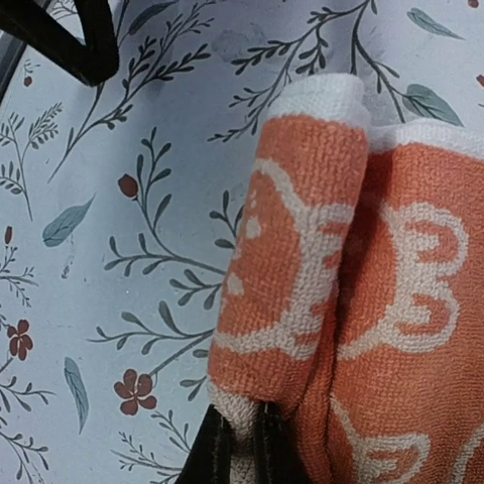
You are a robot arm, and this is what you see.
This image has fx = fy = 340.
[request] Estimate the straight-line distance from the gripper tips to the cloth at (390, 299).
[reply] 0.054 meters.
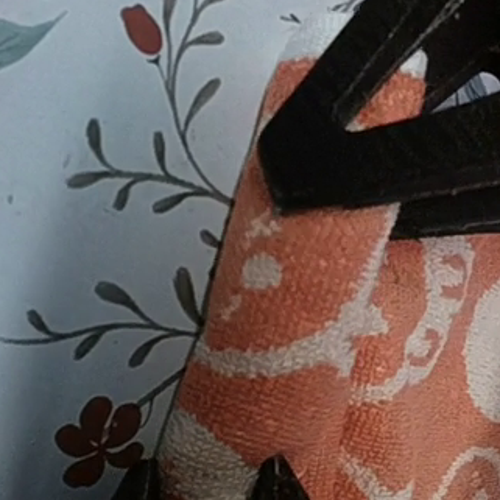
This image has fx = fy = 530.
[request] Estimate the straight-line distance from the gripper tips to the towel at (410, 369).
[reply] 0.051 meters.
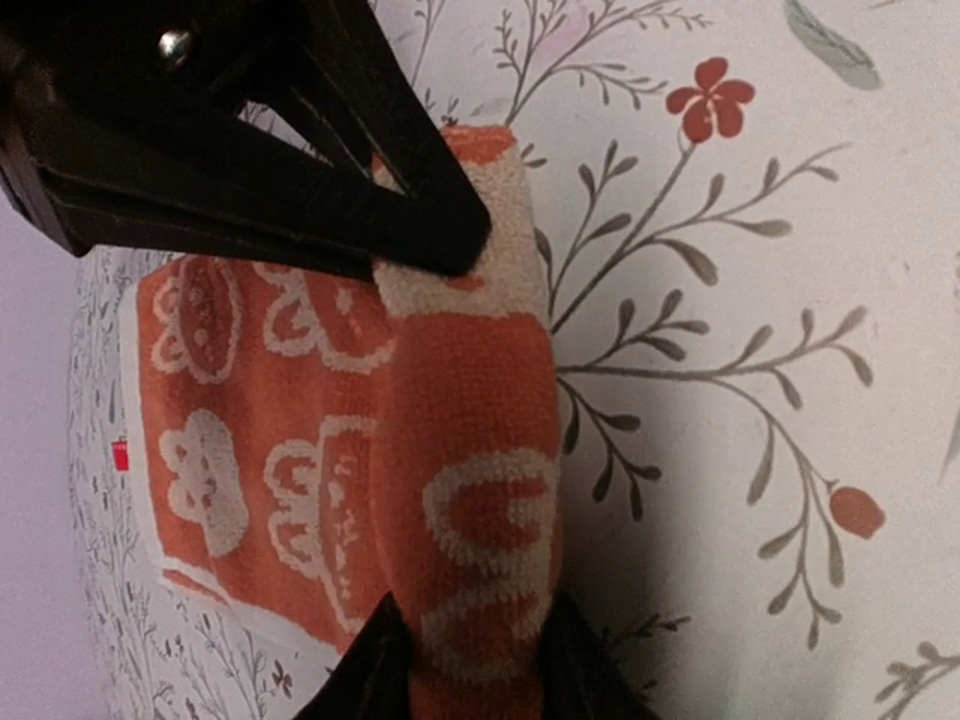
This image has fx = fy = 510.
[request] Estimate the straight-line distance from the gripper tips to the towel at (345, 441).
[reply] 0.046 meters.
